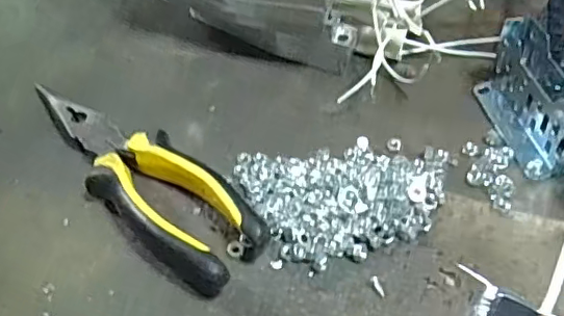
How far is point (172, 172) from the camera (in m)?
0.305
